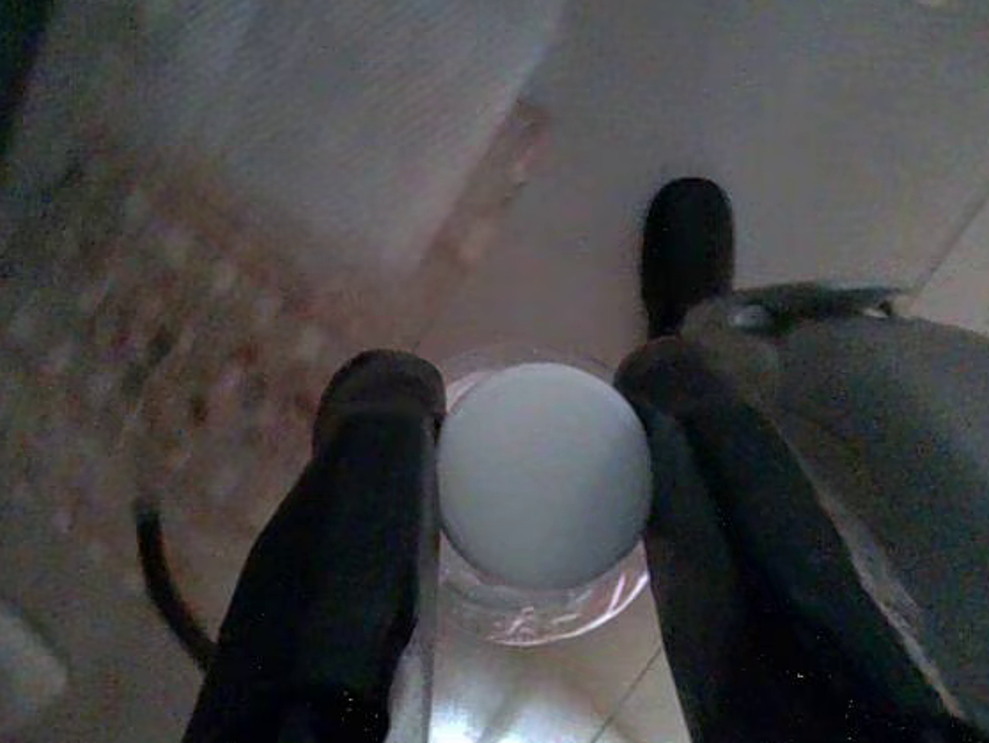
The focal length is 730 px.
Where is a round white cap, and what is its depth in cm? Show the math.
Position in the image: (541, 451)
Edges: (544, 364), (544, 587)
Size in pixels = 587 - 364 = 223 px
Real size ≈ 2.7 cm
Distance = focal length * real size / size in pixels = 730 * 2.7 / 223 = 8.8 cm
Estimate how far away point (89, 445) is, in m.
0.707
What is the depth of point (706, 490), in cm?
7.3
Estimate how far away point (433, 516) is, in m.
0.077
